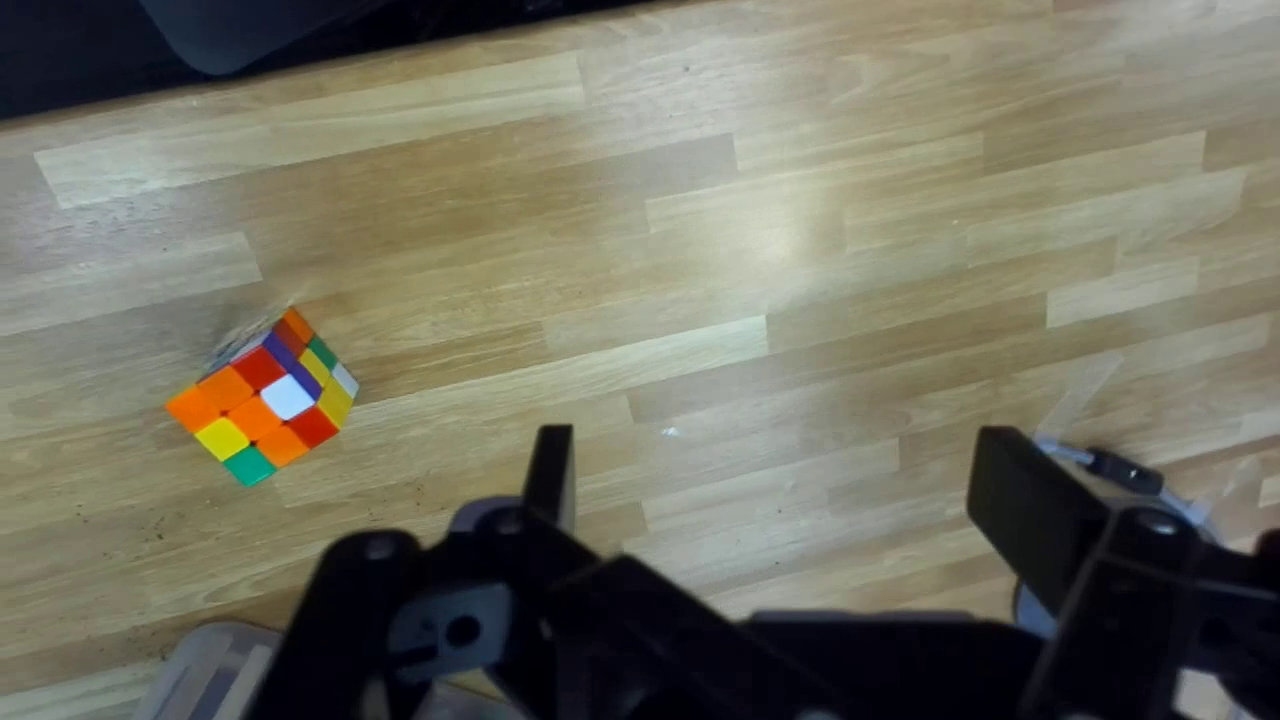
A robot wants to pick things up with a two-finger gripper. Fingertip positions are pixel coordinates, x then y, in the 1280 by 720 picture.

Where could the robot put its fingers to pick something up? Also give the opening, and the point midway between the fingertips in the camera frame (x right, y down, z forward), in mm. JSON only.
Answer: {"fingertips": [[211, 322], [330, 451]], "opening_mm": 88, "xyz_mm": [-187, 13, 374]}

